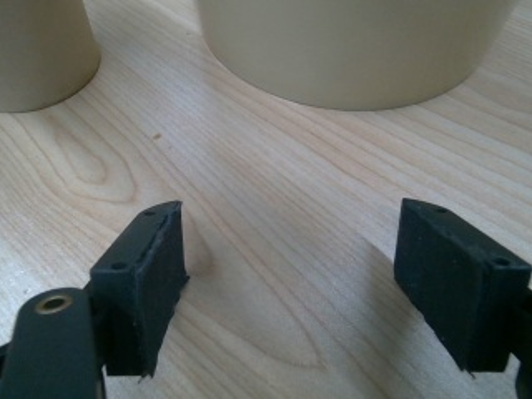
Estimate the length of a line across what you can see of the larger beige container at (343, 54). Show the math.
Real span: about 10.5 cm
Opposite edges: (215, 54), (482, 54)
Span in pixels = 482 - 215 = 267 px
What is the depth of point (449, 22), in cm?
11.2
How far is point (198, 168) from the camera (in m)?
0.12
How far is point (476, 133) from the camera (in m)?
0.13
